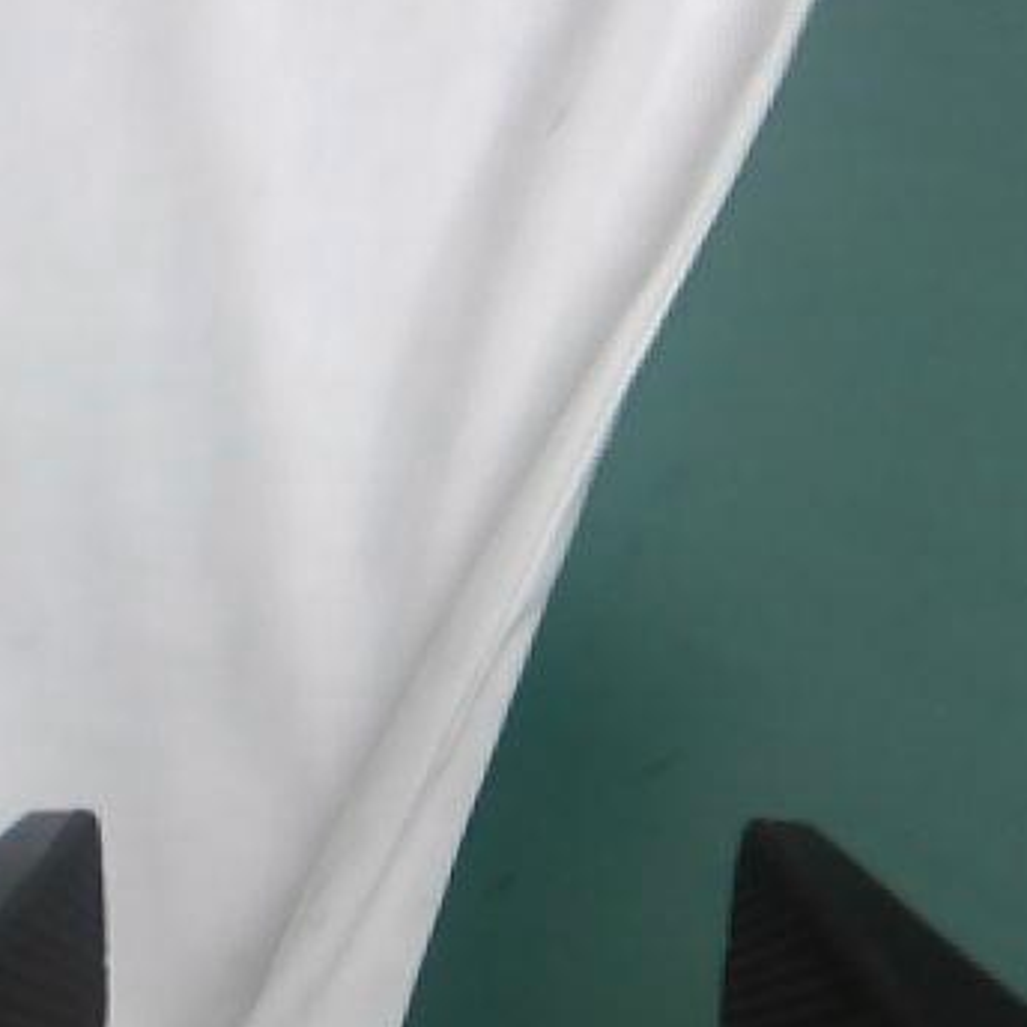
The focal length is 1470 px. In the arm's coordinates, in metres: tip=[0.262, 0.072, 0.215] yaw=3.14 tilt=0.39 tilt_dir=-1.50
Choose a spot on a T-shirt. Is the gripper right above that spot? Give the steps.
T-shirt: pixel (49, 425)
Spot straight below the gripper: (426, 749)
Offset right in the picture ≈ -0.064 m
Offset up in the picture ≈ 0.052 m
Picture right, in the arm's axes = (cos(yaw), sin(yaw)) = (cos(3.14), sin(3.14)) = (-1.000, 0.002)
Picture up, in the arm's axes = (-sin(yaw), cos(yaw)) = (-0.002, -1.000)
Move = offset right · picture right + offset up · picture up = -0.064 · (-1.000, 0.002) + 0.052 · (-0.002, -1.000) = (0.064, -0.052) m
Goal = tip + move = (0.262, 0.072) + (0.064, -0.052) = (0.326, 0.020) m
Distance to move = √(0.064² + (-0.052)²) = 0.082 m
Lined up (within 0.02 m)? 0.082 ≥ 0.02, so no
